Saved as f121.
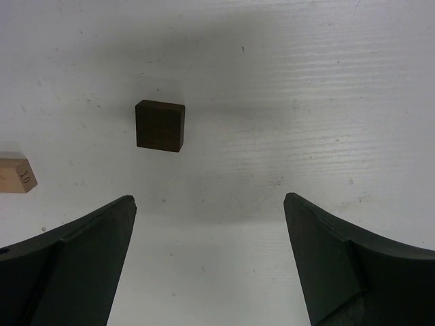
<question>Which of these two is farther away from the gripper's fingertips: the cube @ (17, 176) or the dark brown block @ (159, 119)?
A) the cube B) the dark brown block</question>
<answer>A)</answer>
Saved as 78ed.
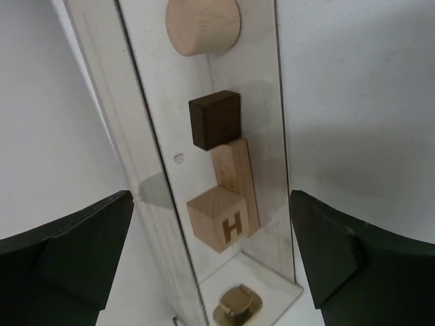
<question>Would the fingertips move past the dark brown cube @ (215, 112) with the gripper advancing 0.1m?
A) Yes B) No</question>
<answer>A)</answer>
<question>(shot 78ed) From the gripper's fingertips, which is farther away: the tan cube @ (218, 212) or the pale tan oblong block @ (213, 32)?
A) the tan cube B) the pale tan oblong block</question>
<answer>B)</answer>
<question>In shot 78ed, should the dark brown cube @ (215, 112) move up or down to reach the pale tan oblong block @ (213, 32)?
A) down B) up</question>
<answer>B)</answer>
